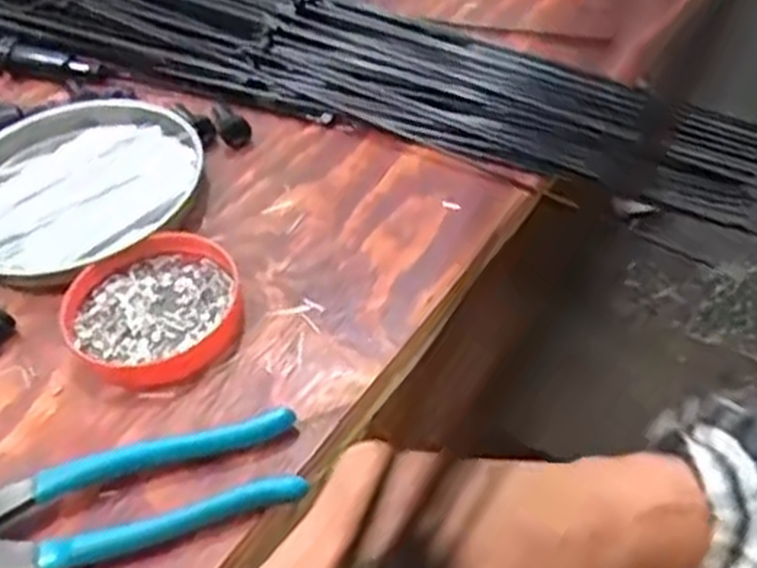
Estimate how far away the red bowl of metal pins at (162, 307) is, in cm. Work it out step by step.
Endpoints: (59, 312), (244, 313)
Physical span ≈ 8.8 cm
Span in the image = √((244 − 59)² + (313 − 312)²) = 185 px
Focal length ≈ 910 px
Depth = focal length × physical span / span in the image = 910 × 8.8 / 185 = 43.3 cm
